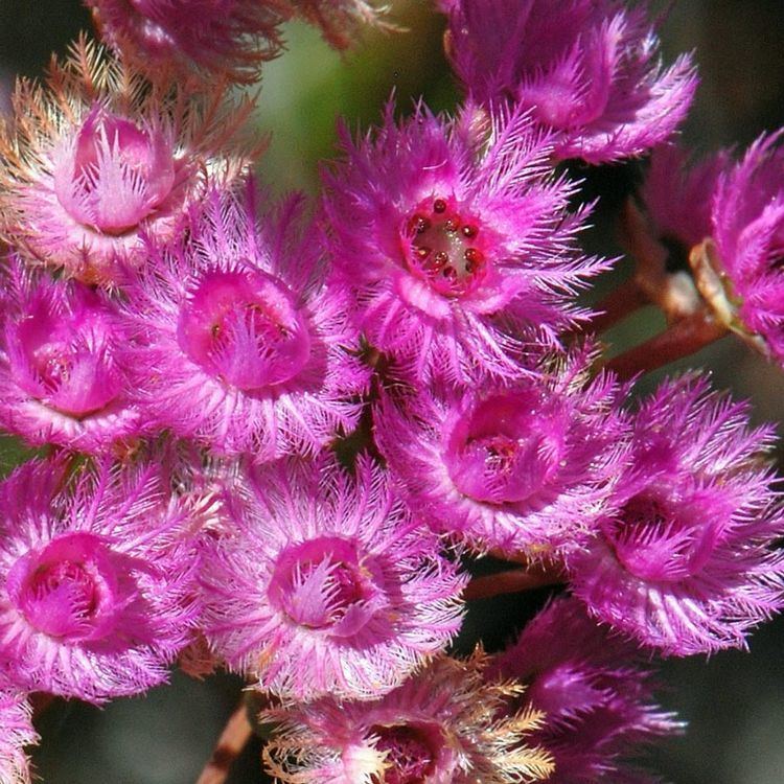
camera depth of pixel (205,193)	9.8 cm
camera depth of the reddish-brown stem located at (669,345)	11.2 cm
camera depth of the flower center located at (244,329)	9.3 cm
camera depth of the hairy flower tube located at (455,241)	9.8 cm
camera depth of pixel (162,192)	10.0 cm
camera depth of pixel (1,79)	14.2 cm
